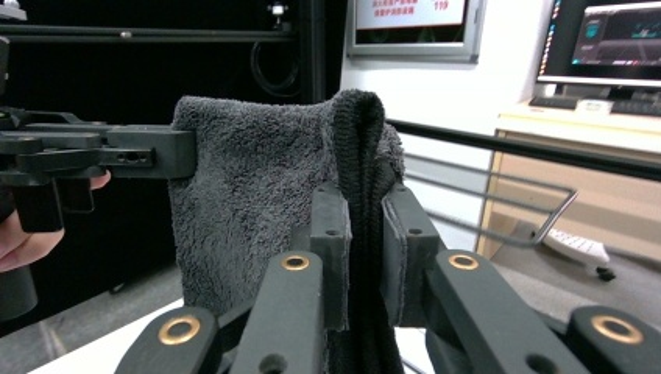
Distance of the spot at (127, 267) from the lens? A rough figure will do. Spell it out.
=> one hundred forty-two centimetres
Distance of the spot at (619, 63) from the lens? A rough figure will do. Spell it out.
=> one hundred thirty centimetres
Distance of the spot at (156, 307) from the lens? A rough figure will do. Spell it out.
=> one hundred thirty-nine centimetres
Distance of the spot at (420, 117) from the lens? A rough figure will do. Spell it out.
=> one hundred fifty centimetres
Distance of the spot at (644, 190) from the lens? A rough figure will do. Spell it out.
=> one hundred seven centimetres
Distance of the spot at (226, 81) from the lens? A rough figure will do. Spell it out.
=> one hundred thirty-seven centimetres
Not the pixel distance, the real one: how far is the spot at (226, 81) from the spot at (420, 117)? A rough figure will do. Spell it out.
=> eighty-four centimetres
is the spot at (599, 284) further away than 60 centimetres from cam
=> yes
